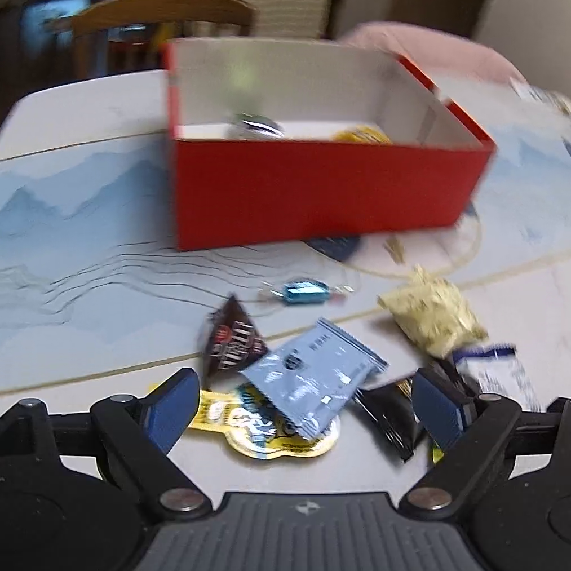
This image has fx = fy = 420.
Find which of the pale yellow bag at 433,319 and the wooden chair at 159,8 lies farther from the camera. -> The wooden chair
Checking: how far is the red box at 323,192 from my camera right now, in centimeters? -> Approx. 33.3 centimeters
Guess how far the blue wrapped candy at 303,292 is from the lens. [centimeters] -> Approx. 32.4 centimeters
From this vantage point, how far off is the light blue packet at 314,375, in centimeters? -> Approx. 26.1 centimeters
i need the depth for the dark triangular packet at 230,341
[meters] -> Approx. 0.257 meters
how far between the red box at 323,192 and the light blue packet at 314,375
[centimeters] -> Approx. 14.8 centimeters
